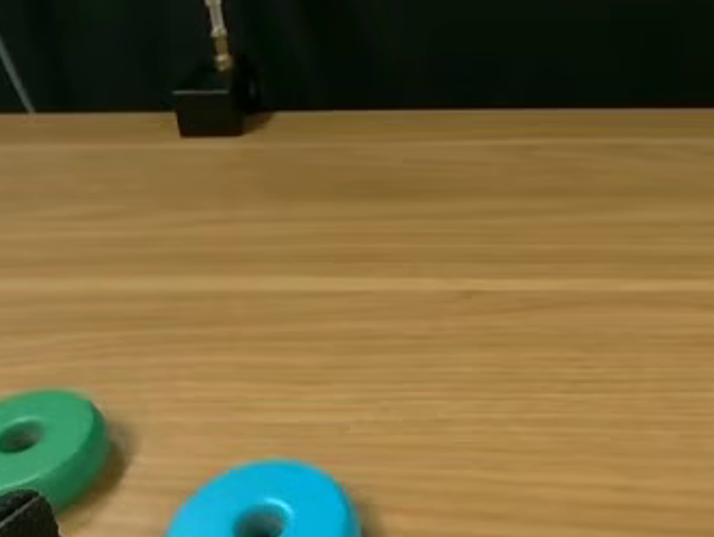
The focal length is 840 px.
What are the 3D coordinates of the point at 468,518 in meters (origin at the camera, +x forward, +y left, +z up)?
(0.297, -0.040, -0.088)

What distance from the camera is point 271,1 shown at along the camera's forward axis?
70.9 centimetres

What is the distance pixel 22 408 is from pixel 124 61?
481 mm

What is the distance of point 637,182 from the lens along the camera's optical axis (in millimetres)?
491

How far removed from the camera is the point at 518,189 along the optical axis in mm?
499

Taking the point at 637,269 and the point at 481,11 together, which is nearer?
the point at 637,269

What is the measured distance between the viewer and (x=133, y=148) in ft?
1.969

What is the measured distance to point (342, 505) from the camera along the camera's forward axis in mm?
282

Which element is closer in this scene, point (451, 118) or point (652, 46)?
point (451, 118)

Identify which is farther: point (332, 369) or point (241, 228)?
point (241, 228)

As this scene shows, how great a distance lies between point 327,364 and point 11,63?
0.535m

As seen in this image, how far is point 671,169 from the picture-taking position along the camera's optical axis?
1.641 ft

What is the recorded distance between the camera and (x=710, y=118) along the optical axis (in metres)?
0.561

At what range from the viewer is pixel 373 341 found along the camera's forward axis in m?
0.390

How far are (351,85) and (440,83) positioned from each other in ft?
0.256

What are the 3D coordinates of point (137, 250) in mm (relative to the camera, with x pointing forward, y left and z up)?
(480, 119, 11)

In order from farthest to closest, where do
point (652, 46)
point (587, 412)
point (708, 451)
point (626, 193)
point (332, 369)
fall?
1. point (652, 46)
2. point (626, 193)
3. point (332, 369)
4. point (587, 412)
5. point (708, 451)

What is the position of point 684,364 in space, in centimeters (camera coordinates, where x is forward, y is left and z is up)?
(35.0, -14.1, -4.2)

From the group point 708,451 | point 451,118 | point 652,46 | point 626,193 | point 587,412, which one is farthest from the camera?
point 652,46

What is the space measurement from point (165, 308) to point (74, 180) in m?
0.178

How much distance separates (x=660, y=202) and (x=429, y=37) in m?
0.297

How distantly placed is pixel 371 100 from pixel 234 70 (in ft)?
0.503

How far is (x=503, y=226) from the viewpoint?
46.3cm
